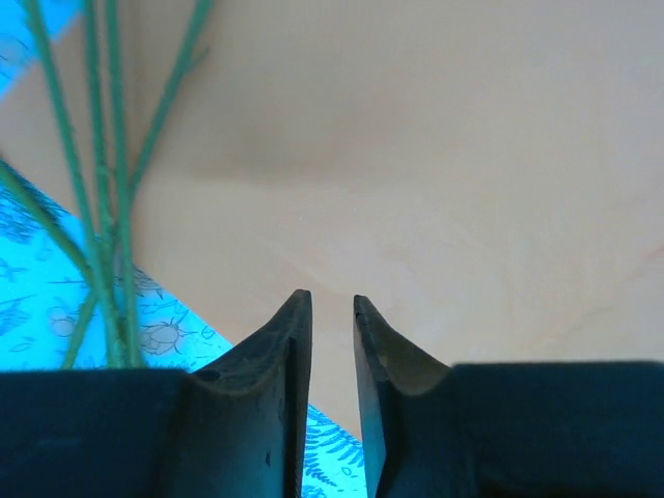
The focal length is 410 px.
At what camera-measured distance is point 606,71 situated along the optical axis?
19.7 centimetres

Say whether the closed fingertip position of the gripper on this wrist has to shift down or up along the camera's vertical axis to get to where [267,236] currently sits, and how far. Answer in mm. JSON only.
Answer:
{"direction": "up", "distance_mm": 25}

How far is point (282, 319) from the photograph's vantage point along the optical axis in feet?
0.373

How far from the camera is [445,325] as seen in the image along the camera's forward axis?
23.0 cm

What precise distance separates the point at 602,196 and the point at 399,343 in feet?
0.620

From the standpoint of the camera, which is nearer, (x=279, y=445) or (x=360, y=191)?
(x=279, y=445)

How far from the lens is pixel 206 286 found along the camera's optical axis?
199mm

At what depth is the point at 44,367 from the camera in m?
0.199

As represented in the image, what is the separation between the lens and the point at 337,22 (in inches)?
6.71

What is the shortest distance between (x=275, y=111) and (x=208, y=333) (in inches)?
4.50

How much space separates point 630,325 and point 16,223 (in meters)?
0.341

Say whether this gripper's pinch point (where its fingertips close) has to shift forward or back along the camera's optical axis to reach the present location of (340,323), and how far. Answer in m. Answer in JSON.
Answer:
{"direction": "forward", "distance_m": 0.069}

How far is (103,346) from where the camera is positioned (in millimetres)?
200

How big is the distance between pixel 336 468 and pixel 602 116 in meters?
0.249

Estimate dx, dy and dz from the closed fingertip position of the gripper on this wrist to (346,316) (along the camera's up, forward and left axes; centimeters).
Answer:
(-1.7, 6.8, -0.8)

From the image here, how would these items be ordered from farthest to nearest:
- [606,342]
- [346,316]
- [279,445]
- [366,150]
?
[606,342] > [346,316] > [366,150] > [279,445]

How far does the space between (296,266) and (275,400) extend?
0.125 metres

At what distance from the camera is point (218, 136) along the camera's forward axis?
0.582 ft

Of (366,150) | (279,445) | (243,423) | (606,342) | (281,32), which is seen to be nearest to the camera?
(243,423)

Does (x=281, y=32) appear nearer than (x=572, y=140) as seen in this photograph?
Yes

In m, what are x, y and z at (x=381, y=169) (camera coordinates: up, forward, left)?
(0.038, 0.194, -0.025)

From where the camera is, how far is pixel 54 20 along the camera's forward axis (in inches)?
6.05

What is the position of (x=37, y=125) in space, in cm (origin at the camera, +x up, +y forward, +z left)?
(5.1, 16.4, 11.9)

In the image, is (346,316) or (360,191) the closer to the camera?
(360,191)

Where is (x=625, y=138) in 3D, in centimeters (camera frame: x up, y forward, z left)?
(5.8, 21.0, -15.5)

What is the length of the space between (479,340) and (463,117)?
0.127 metres

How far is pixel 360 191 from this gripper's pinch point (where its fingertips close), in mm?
68
